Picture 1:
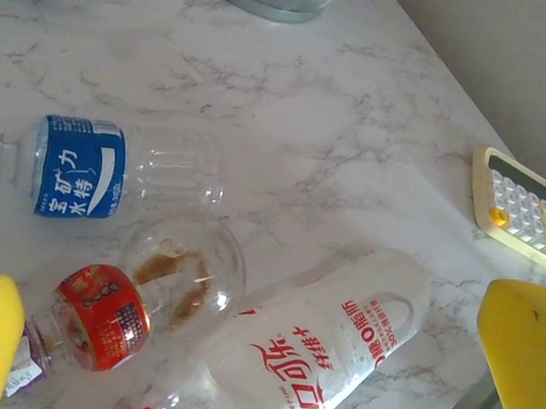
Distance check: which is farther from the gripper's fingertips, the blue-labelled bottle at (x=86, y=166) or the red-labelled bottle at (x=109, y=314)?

blue-labelled bottle

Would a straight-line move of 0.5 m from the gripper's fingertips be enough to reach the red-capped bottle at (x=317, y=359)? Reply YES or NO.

YES

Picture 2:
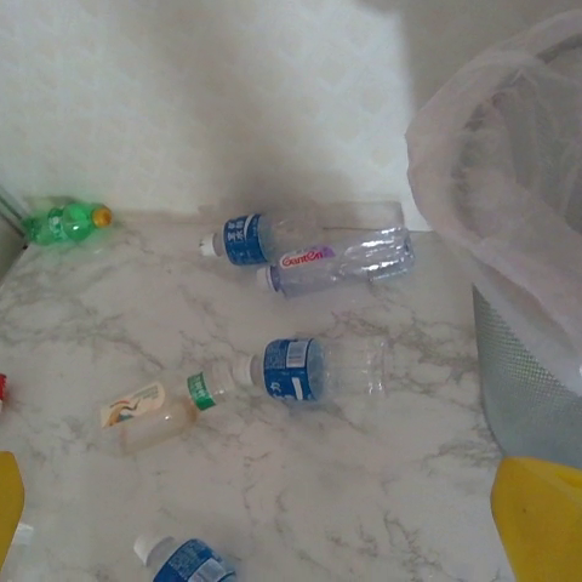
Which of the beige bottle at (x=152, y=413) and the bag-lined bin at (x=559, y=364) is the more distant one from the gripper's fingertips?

beige bottle

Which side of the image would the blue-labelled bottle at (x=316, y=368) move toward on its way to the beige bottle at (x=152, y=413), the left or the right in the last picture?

left

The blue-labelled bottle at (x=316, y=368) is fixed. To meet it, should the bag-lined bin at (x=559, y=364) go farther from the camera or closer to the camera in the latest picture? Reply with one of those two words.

farther

